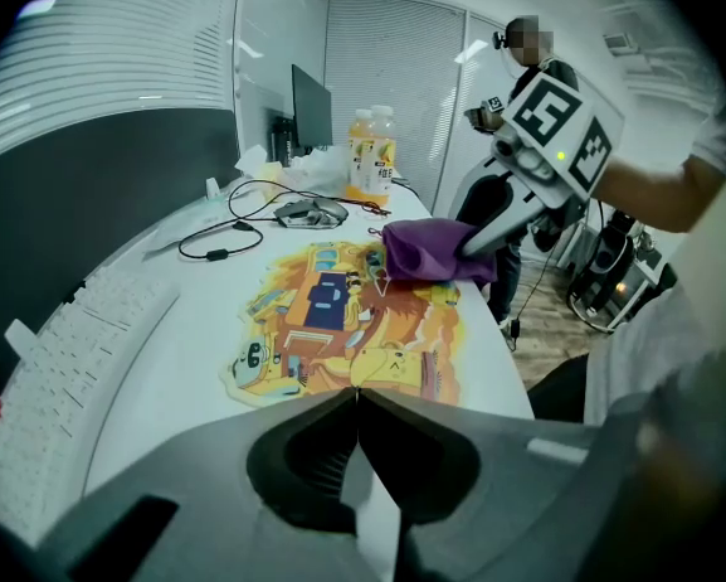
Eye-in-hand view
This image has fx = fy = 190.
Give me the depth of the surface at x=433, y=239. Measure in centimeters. about 19 cm
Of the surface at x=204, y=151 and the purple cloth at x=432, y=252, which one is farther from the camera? the surface at x=204, y=151
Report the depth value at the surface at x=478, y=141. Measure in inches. about 52 in
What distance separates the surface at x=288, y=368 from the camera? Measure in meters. about 0.12 m
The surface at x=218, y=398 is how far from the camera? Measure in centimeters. about 9 cm
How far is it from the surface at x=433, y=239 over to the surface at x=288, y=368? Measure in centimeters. about 18 cm
